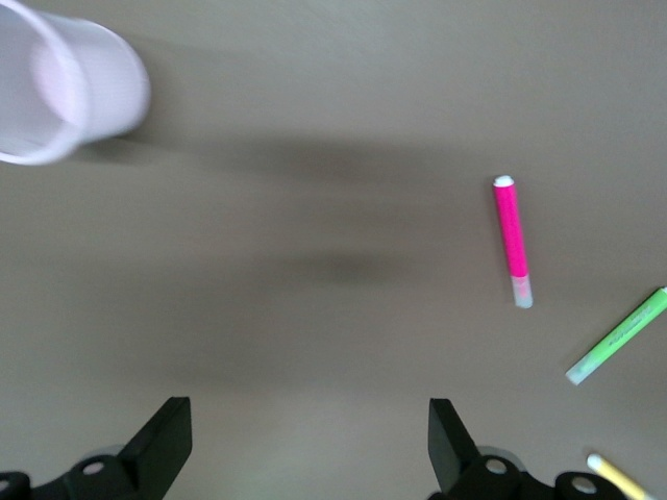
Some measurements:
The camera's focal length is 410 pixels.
Question: Along the gripper's forward direction, how far do the fingertips have left to the pink marker seen at (503, 184)?
Answer: 18.6 centimetres

Question: What direction, left or right, puts the gripper in line with the lime green marker seen at (626, 332)?
Answer: Right

Question: Along the gripper's pointing direction, how far is the fingertip plane from the lime green marker seen at (626, 332)?
Answer: 22.9 centimetres

Question: The pink marker seen at (503, 184): lateral and vertical shift needed to align the TCP?
Answer: Right: 15.1 centimetres, then up: 10.5 centimetres

